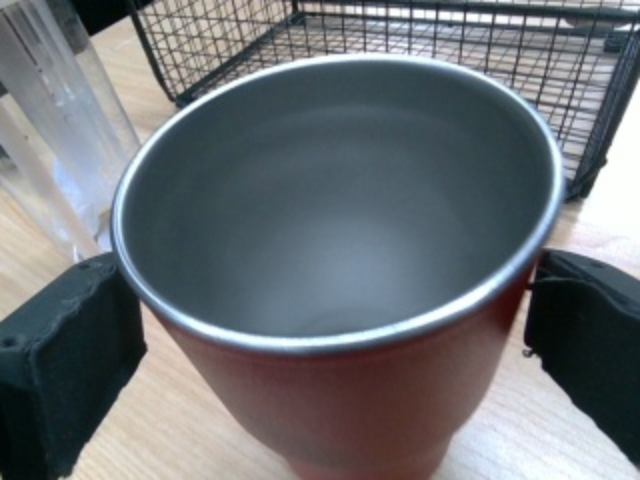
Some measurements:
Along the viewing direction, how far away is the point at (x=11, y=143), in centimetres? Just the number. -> 17.8
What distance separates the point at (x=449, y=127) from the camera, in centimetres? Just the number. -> 10.1
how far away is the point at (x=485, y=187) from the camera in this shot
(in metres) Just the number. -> 0.098
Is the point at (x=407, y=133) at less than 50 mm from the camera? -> No
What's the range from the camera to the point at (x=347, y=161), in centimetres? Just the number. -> 12.5
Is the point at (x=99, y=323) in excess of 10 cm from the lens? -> No
